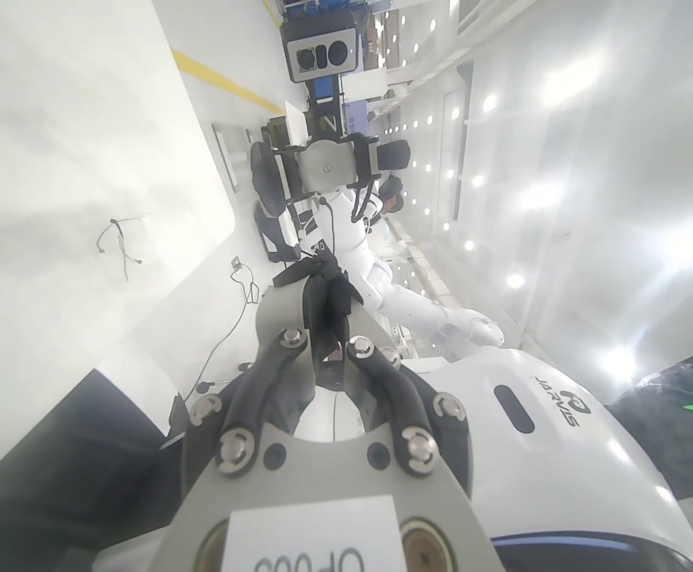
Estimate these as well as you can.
Operator: checking depth order, the surface at 248,288 or the surface at 541,251 nearer the camera?
[A] the surface at 541,251
[B] the surface at 248,288
Robot: B
Operator: So how far away from us is the surface at 384,30 in this picture?
[A] 5.23 metres
[B] 9.64 metres
Robot: A
Operator: What's the z-distance of the surface at 601,457 from the camera?
[A] 0.29 metres
[B] 0.60 metres
[C] 0.14 metres
Robot: A
Operator: Depth comparison between the surface at 283,27 and the surface at 231,153: which is farther?
[A] the surface at 231,153
[B] the surface at 283,27
Robot: A
Operator: Where along the depth axis is the surface at 249,259, counting from the camera?
[A] 4.80 metres
[B] 0.49 metres
[C] 2.24 metres
[D] 1.05 metres
Robot: C
